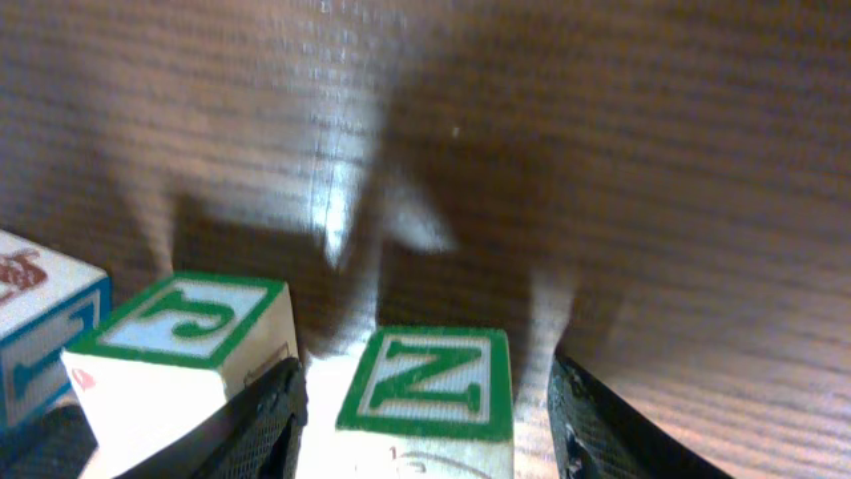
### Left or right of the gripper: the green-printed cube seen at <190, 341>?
left

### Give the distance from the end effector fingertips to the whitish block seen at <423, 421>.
about 26 millimeters

